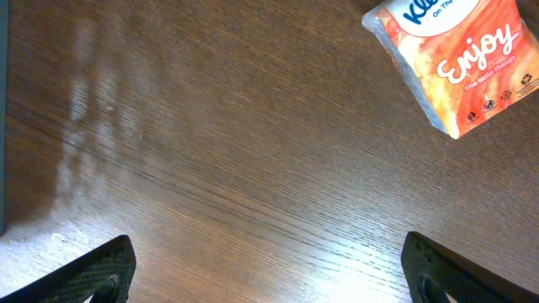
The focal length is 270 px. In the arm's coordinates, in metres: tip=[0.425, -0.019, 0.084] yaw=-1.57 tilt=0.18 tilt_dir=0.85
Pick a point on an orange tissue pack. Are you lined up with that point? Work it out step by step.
Orange tissue pack: at (460, 58)
Going straight down, the gripper lands at: (287, 158)
Error right in the image ≈ 0.075 m
Error up in the image ≈ 0.064 m
Image right, in the arm's axes = (cos(yaw), sin(yaw)) = (cos(-1.57), sin(-1.57)) = (0.001, -1.000)
Image up, in the arm's axes = (-sin(yaw), cos(yaw)) = (1.000, 0.001)
Move = error right × image right + error up × image up = 0.075 × (0.001, -1.000) + 0.064 × (1.000, 0.001) = (0.064, -0.075) m
Goal = tip + move = (0.425, -0.019) + (0.064, -0.075) = (0.489, -0.094) m
Length of the move = √(0.064² + (-0.075)²) = 0.099 m
Lined up (within 0.02 m)? 0.099 ≥ 0.02, so no
